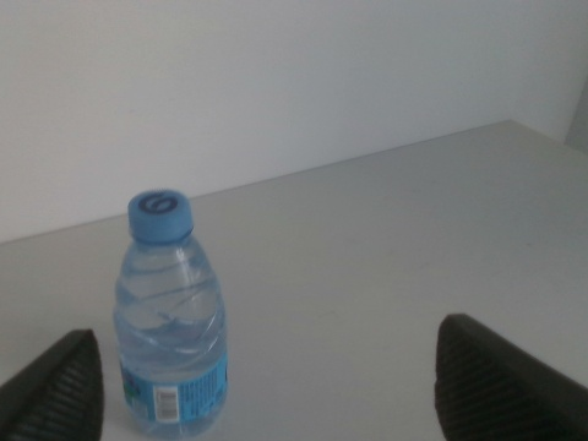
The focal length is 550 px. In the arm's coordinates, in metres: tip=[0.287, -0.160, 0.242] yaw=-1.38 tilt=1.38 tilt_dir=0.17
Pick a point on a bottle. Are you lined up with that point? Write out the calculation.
Bottle: pixel (169, 312)
Where the gripper would land if lowered vertically: below the image
Error right in the image ≈ -0.040 m
Error up in the image ≈ 0.140 m
Image right, in the arm's axes = (cos(yaw), sin(yaw)) = (cos(-1.38), sin(-1.38)) = (0.190, -0.982)
Image up, in the arm's axes = (-sin(yaw), cos(yaw)) = (0.982, 0.190)
Move = error right · image right + error up · image up = -0.040 · (0.190, -0.982) + 0.140 · (0.982, 0.190) = (0.130, 0.066) m
Target = tip + move = (0.287, -0.160) + (0.130, 0.066) = (0.417, -0.094) m
Distance to move = √(0.130² + 0.066²) = 0.146 m
Lined up (within 0.02 m)? 0.146 ≥ 0.02, so no
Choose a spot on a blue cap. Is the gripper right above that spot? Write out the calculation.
Blue cap: pixel (158, 210)
Where the gripper would land if lowered vertically: below the image
Error right in the image ≈ -0.047 m
Error up in the image ≈ 0.156 m
Image right, in the arm's axes = (cos(yaw), sin(yaw)) = (cos(-1.38), sin(-1.38)) = (0.190, -0.982)
Image up, in the arm's axes = (-sin(yaw), cos(yaw)) = (0.982, 0.190)
Move = error right · image right + error up · image up = -0.047 · (0.190, -0.982) + 0.156 · (0.982, 0.190) = (0.144, 0.076) m
Target = tip + move = (0.287, -0.160) + (0.144, 0.076) = (0.431, -0.084) m
Distance to move = √(0.144² + 0.076²) = 0.163 m
Lined up (within 0.02 m)? 0.163 ≥ 0.02, so no
